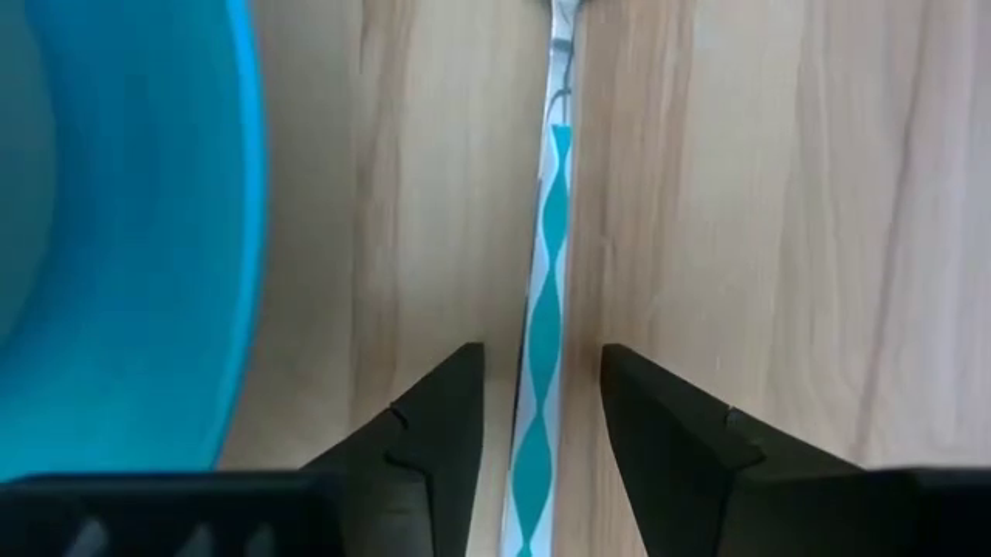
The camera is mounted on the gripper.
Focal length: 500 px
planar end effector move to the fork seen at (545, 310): Left by 0.1 cm and up by 1.5 cm
